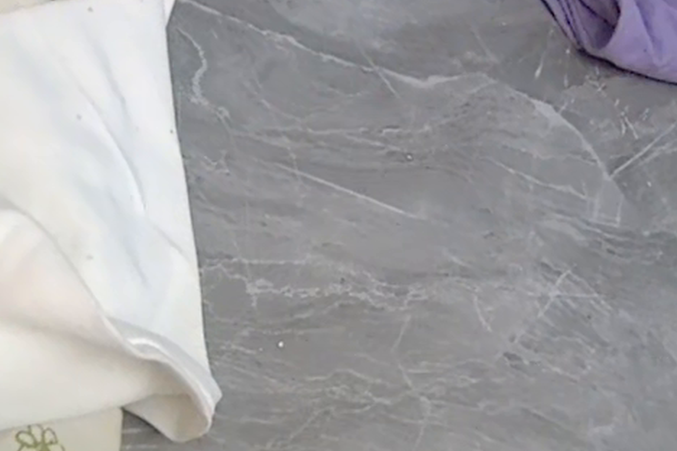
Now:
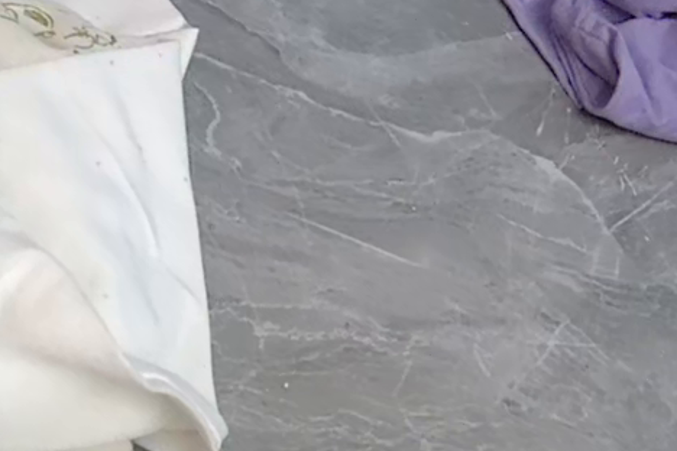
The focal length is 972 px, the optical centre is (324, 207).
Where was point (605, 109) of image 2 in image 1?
[605, 49]
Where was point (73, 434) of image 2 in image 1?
[58, 404]
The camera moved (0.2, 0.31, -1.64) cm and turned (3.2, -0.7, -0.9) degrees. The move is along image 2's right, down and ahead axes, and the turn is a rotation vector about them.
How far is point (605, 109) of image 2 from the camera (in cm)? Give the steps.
Match in image 1: (605, 49)
Lens distortion: small, but non-square pixels can throw off triangulation
Depth by eye ≈ 53.8 cm
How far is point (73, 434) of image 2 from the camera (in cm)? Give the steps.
Match in image 1: (58, 404)
Lens distortion: small, but non-square pixels can throw off triangulation
Depth by eye ≈ 29.3 cm
